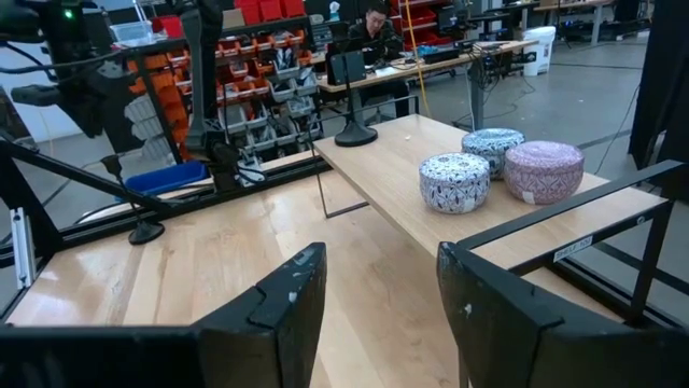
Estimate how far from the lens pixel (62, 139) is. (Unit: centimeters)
That's 489.1 cm.

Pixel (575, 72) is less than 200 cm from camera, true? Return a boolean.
False

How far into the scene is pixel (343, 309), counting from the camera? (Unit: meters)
Roughly 0.434 m.

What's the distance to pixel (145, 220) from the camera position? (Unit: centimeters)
Depth: 73.4 cm.

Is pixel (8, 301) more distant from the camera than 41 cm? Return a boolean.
True

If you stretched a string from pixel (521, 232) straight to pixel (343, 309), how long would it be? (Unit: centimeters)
Straight line: 24.2 cm.

